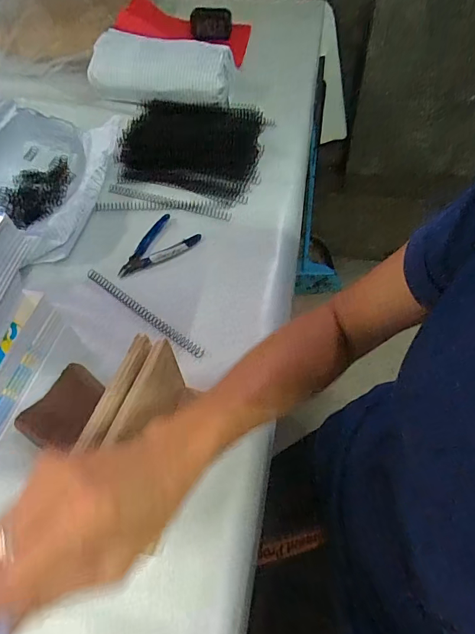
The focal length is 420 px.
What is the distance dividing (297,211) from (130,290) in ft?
0.94

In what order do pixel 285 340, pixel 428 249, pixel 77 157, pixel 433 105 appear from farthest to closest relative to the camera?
pixel 433 105
pixel 77 157
pixel 285 340
pixel 428 249

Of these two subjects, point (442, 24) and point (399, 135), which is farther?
point (399, 135)

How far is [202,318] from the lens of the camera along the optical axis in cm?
52.1

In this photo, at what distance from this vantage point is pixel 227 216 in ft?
2.04

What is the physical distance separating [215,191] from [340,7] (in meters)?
0.87

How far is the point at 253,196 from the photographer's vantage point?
0.65m

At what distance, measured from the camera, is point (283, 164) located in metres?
0.71

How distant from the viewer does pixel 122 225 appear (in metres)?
0.63

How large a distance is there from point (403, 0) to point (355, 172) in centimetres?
50.4

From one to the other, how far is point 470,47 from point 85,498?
148.0cm

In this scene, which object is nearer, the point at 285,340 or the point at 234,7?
the point at 285,340

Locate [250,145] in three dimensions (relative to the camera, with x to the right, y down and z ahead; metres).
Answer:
(0.022, -0.299, 0.722)

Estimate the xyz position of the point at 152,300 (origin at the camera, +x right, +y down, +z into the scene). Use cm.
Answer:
(-10.9, -2.1, 53.1)

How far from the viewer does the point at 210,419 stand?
11.43 inches

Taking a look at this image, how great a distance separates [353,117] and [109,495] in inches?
56.78

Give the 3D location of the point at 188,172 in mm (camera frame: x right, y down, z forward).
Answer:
(-81, -236, 679)

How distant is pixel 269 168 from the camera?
0.68 metres

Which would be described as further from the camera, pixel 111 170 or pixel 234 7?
pixel 234 7

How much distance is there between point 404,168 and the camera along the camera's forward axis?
61.65 inches

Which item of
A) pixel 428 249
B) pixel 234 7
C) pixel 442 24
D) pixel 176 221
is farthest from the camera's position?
pixel 442 24

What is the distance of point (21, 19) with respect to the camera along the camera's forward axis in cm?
83.7

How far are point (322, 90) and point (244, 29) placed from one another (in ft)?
0.87
